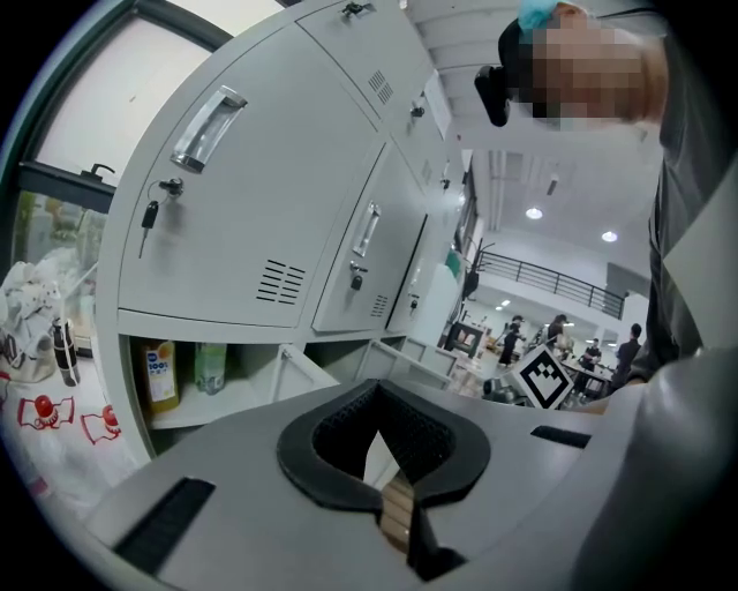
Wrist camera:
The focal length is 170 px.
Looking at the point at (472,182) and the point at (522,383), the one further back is the point at (472,182).
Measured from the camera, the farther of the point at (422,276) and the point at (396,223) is the point at (422,276).
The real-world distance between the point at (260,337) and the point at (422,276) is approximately fifty-eight centimetres.
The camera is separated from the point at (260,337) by twenty-four centimetres.
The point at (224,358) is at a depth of thirty centimetres.
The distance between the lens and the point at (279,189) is twenty centimetres.
